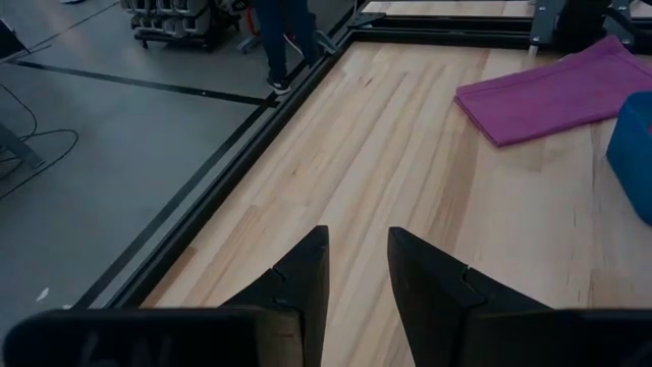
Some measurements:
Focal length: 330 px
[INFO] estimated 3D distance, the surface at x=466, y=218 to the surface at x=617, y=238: 13.0 cm
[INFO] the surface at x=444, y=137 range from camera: 42.4 cm
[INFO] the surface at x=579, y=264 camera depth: 28.8 cm
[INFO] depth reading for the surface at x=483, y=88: 45.6 cm
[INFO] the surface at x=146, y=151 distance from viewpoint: 197.9 cm
